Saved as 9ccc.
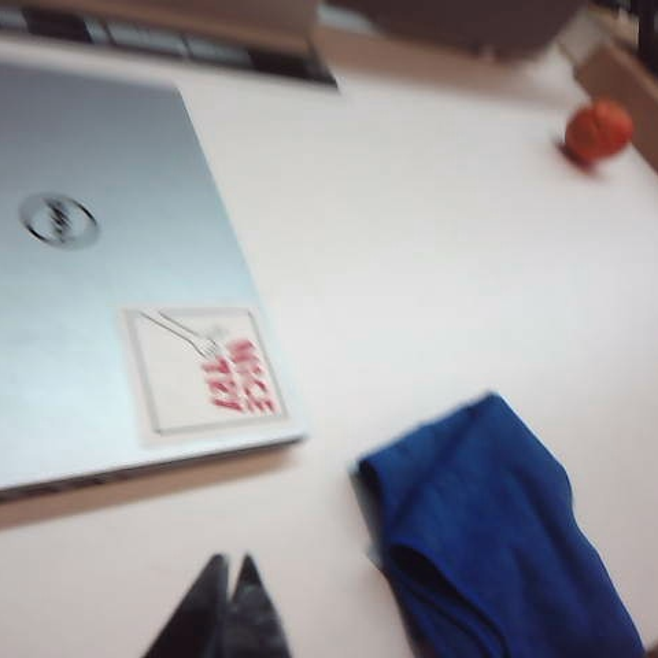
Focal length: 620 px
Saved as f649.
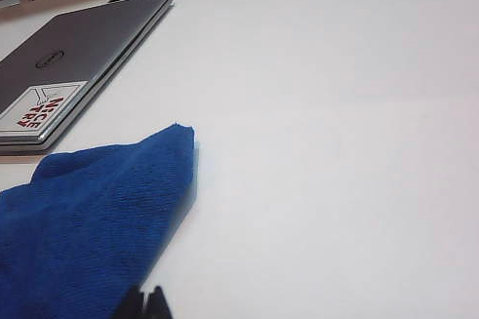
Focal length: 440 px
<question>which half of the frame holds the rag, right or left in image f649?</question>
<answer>Left</answer>
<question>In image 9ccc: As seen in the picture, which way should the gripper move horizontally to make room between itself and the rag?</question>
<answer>Left</answer>
